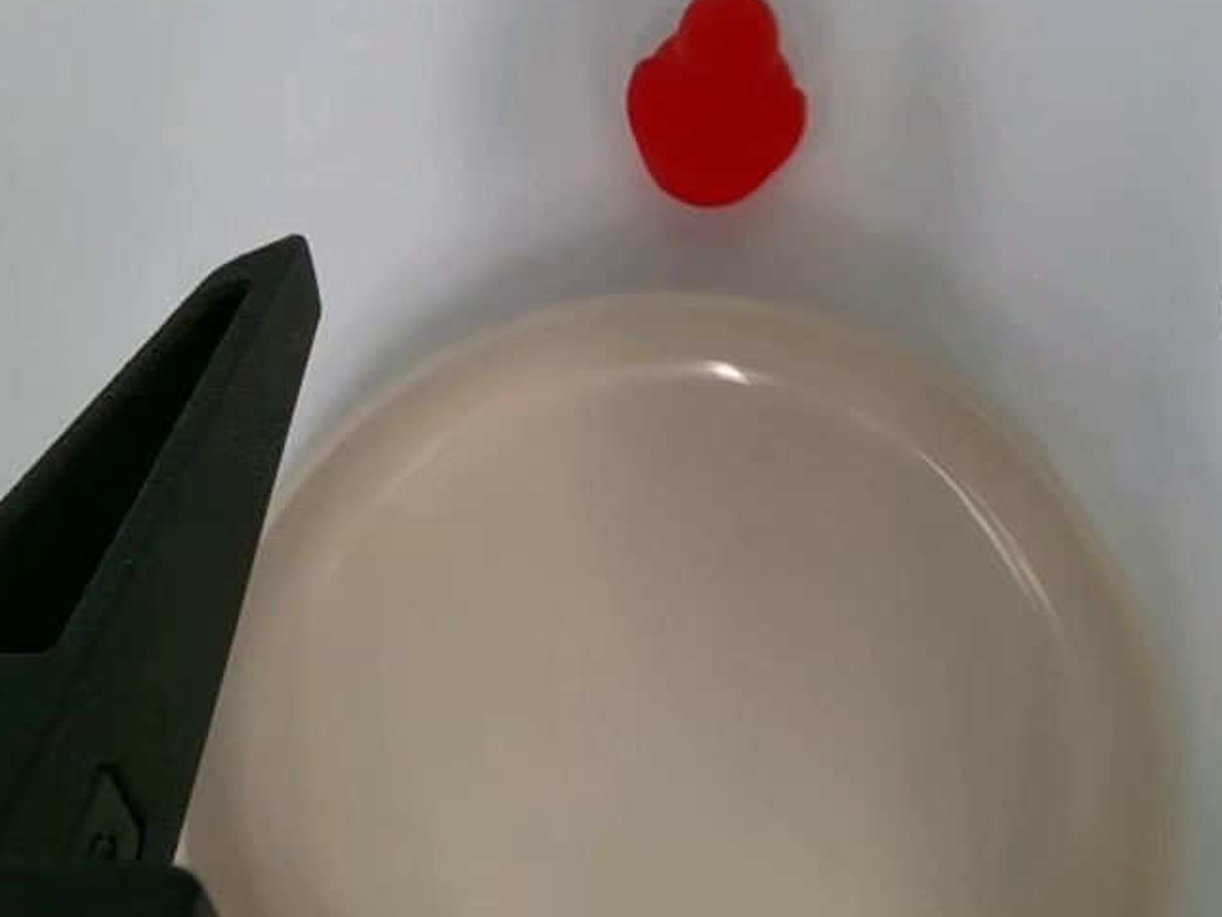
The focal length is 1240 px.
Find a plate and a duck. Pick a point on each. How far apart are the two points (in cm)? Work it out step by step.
Plate: pixel (692, 707), depth ≈ 29.4 cm
Duck: pixel (715, 98), depth ≈ 31.1 cm
Offset across the image ≈ 14.9 cm
Depth offset = 31.1 − 29.4 = 1.7 cm
Total distance = √(offset across the image² + depth offset²) = √(14.9² + 1.7²) = 15.0 cm
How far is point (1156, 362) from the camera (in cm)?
33.2
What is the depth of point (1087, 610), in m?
0.293
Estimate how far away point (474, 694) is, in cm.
29.2
